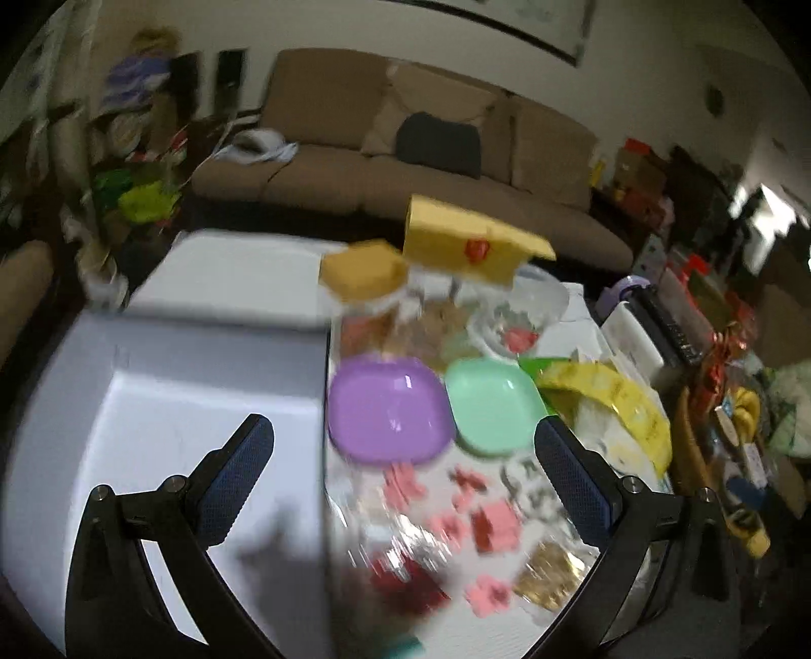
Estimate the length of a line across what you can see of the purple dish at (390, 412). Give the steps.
Real size ≈ 12.9 cm
Opposite edges: (327, 410), (451, 410)
Size in pixels = 451 - 327 = 124 px
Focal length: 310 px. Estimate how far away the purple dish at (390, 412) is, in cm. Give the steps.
Depth = focal length * real size / size in pixels = 310 * 12.9 / 124 = 32.2 cm
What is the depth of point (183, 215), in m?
0.913
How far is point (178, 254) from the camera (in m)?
0.431
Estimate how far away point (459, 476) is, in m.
0.280
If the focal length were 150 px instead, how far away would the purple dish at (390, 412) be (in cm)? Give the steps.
Depth = focal length * real size / size in pixels = 150 * 12.9 / 124 = 15.6 cm
